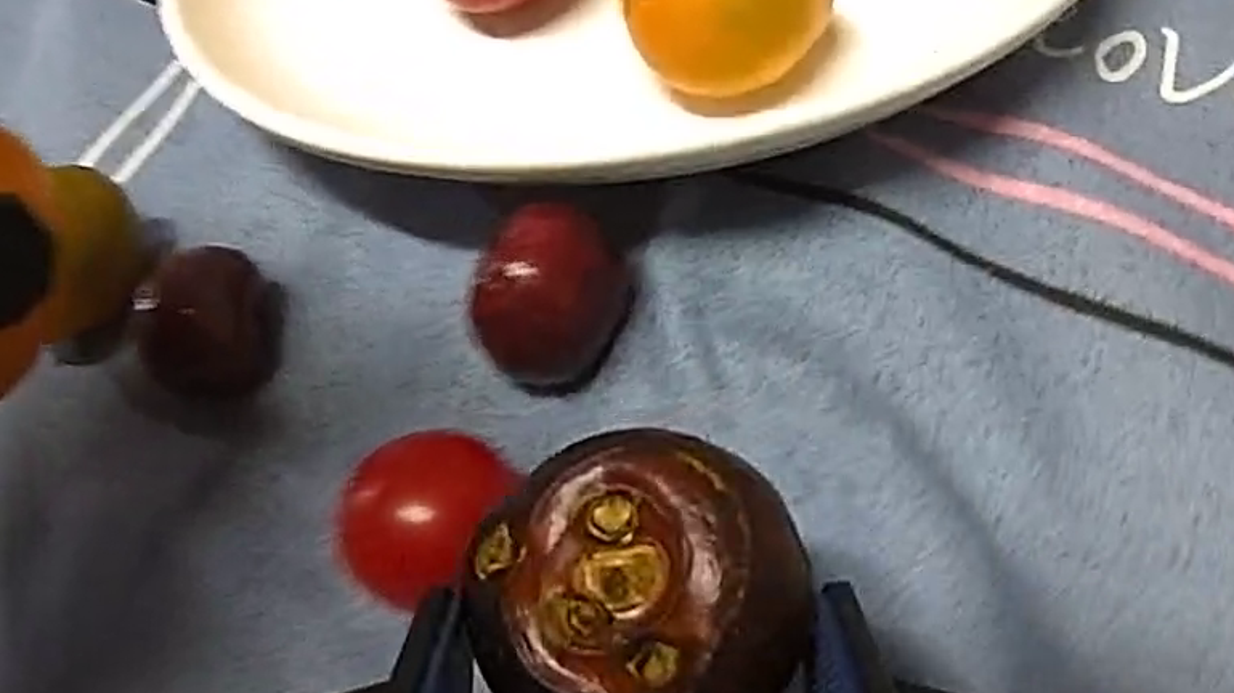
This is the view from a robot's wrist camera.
If a robot mixed up left and right and fetched what it thought was the right one of the red round fruit near column 421, row 491 and the dark brown fruit near column 636, row 592 in this image, which would it bring, the dark brown fruit near column 636, row 592 or the red round fruit near column 421, row 491?

the red round fruit

If the photo were a map with north at the top, would the dark brown fruit near column 636, row 592 be north of the glossy red fruit near column 556, row 289?

no

Scanning the image from right to left, is the dark brown fruit near column 636, row 592 passed before the red round fruit near column 421, row 491?

yes

If the image is covered over from the bottom upward, is the glossy red fruit near column 556, row 289 hidden before the red round fruit near column 421, row 491?

no

